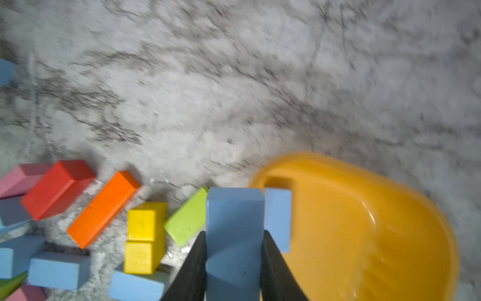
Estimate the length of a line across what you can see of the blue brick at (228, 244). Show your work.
True size ≈ 2.8 cm
Edge pixels: (205, 244), (262, 245)
Size in pixels = √((262 − 205)² + (245 − 244)²) = 57 px
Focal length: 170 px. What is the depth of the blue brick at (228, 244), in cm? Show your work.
Distance from the camera = focal length × true size / size in pixels = 170 × 2.8 / 57 = 8.4 cm
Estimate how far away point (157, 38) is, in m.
0.22
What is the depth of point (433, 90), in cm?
20.0
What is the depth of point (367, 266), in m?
0.18
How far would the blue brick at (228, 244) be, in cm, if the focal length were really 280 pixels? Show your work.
Distance from the camera = focal length × true size / size in pixels = 280 × 2.8 / 57 = 13.8 cm
